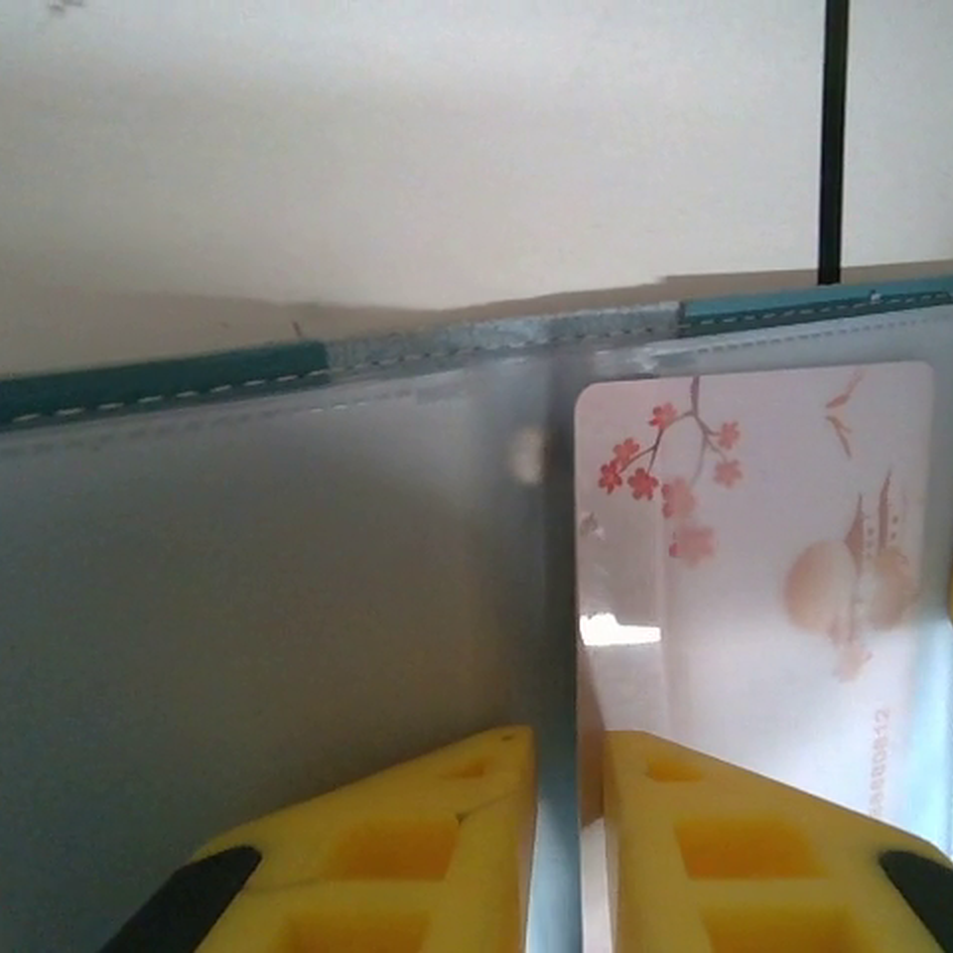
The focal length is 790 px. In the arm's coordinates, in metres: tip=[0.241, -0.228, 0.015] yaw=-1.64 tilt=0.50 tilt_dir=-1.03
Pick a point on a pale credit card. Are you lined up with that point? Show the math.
Pale credit card: pixel (757, 576)
Going straight down, the gripper lands at: (548, 747)
Offset right in the picture ~ 0.029 m
Offset up in the picture ~ 0.019 m
Picture right, in the arm's axes = (cos(yaw), sin(yaw)) = (cos(-1.64), sin(-1.64)) = (-0.069, -0.998)
Picture up, in the arm's axes = (-sin(yaw), cos(yaw)) = (0.998, -0.069)
Move = offset right * picture right + offset up * picture up = 0.029 * (-0.069, -0.998) + 0.019 * (0.998, -0.069) = (0.017, -0.030) m
Target = tip + move = (0.241, -0.228) + (0.017, -0.030) = (0.258, -0.258) m
Distance to move = sqrt(0.017**2 + (-0.030)**2) = 0.034 m
Lined up (within 0.02 m)? 0.034 >= 0.02, so no
